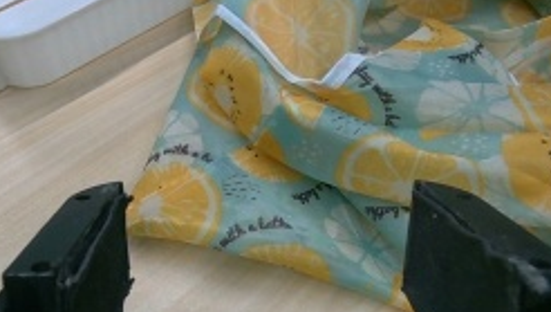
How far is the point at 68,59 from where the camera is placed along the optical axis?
9.24 inches

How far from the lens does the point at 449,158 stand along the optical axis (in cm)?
18.0

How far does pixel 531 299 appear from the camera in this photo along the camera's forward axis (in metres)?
0.070

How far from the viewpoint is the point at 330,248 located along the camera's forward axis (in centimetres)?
19.0

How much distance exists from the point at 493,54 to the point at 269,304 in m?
0.146

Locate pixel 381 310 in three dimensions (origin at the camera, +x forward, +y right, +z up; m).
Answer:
(0.194, 0.042, -0.061)

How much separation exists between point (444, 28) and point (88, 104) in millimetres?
173

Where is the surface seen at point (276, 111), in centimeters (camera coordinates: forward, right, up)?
(19.1, 0.0, 1.7)

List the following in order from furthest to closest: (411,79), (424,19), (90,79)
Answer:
(424,19), (90,79), (411,79)

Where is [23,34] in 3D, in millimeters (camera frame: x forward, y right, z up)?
(206, -110, 53)

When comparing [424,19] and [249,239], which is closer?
[249,239]

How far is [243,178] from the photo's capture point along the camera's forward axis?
199 mm

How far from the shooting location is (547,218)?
178mm

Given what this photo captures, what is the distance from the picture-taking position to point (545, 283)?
2.72 inches

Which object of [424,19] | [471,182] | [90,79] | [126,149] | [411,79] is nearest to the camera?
[471,182]

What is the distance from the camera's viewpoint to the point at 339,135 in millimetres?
184

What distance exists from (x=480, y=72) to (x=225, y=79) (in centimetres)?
10.4

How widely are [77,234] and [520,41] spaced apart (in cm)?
21.4

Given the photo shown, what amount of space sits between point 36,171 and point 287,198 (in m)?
0.112

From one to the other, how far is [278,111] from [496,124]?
0.084m

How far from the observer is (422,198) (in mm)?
96

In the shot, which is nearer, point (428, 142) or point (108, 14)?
point (428, 142)
